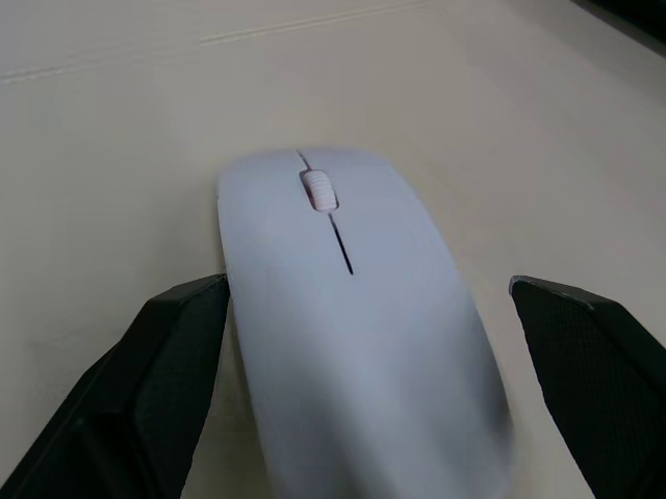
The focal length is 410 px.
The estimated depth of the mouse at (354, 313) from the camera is 9 cm.
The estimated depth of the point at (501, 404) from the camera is 9 cm.
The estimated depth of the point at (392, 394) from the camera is 8 cm.
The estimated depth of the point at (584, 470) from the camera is 7 cm.
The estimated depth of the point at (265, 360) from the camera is 8 cm.
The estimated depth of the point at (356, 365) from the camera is 8 cm.
